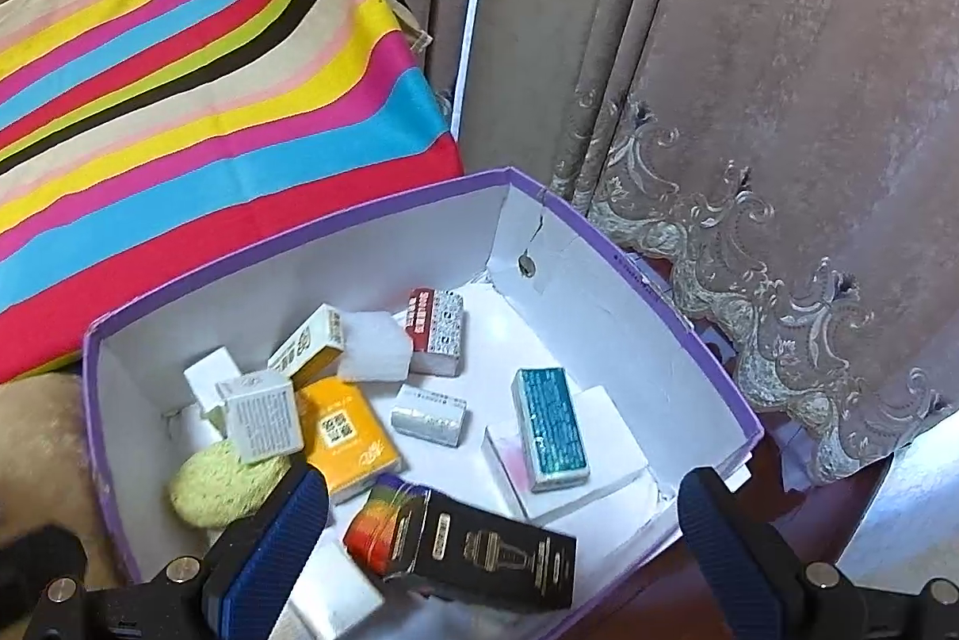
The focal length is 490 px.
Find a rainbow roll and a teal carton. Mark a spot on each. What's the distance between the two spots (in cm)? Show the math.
Rainbow roll: at (379, 524), depth ≈ 24.2 cm
Teal carton: at (549, 429), depth ≈ 27.4 cm
Difference in the image plane ≈ 10.4 cm
Depth difference = 27.4 - 24.2 = 3.2 cm
Total distance = √(difference in the image plane² + depth difference²) = √(10.4² + 3.2²) = 10.9 cm
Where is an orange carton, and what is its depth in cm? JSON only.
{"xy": [351, 445], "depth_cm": 27.8}
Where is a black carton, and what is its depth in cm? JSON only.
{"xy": [494, 552], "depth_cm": 19.6}
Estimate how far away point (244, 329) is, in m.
0.283
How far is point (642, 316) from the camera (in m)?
0.288
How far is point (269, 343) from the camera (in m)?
0.307
